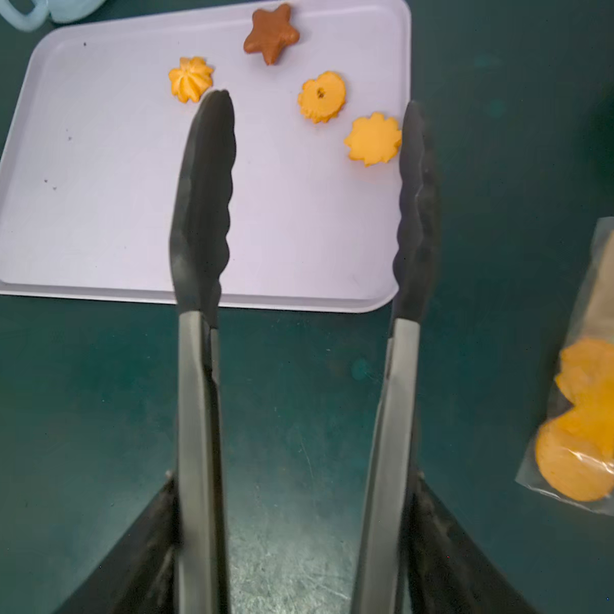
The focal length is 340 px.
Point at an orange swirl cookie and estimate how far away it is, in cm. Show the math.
Location: (324, 90)
Edges: (301, 109), (344, 87)
Span in the image = √((344 − 301)² + (109 − 87)²) = 48 px
Actual span ≈ 4.1 cm
Depth = focal length × actual span ÷ span in the image = 340 × 4.1 ÷ 48 = 29.0 cm
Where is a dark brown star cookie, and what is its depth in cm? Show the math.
Location: (272, 35)
Edges: (244, 43), (294, 28)
Span in the image = √((294 − 244)² + (43 − 28)²) = 52 px
Actual span ≈ 4.7 cm
Depth = focal length × actual span ÷ span in the image = 340 × 4.7 ÷ 52 = 30.7 cm
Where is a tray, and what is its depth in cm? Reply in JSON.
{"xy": [74, 228], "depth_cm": 32.1}
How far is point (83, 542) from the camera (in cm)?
25.4
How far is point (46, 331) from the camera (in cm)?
30.3
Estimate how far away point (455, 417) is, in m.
0.228
